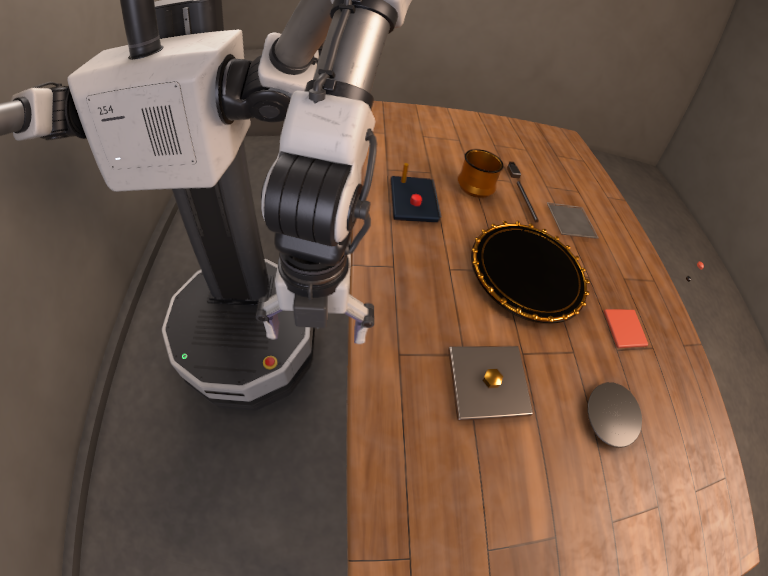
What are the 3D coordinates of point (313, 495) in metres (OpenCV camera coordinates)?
(-0.242, 0.712, 1.168)

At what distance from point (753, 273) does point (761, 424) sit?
118.5 cm

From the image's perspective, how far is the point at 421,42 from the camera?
226.8cm

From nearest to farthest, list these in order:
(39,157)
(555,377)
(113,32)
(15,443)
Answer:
1. (555,377)
2. (15,443)
3. (39,157)
4. (113,32)

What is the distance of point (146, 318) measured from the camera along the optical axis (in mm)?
1503

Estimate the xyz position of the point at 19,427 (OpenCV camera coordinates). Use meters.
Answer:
(-1.139, 0.436, 0.752)

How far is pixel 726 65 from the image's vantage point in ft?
6.173

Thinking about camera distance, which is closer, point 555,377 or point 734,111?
point 555,377

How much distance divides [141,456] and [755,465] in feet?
9.882

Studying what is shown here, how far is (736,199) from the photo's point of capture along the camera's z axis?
2067 millimetres

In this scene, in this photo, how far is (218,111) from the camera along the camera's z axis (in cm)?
55.0

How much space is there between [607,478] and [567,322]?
1.105 feet

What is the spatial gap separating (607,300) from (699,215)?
9.419 feet

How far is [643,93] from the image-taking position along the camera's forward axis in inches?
95.86

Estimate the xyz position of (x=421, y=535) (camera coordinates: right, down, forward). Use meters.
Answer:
(0.055, 0.366, 0.483)

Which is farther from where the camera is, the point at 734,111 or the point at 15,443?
the point at 734,111

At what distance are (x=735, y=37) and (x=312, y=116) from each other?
149.02 inches

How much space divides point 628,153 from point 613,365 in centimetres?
322.5

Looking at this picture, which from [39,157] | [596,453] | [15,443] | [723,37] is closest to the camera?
[596,453]

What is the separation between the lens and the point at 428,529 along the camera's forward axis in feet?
1.607

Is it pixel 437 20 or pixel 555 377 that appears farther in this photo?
pixel 437 20

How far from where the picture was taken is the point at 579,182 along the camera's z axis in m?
1.101

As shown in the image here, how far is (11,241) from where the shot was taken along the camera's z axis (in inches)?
29.84
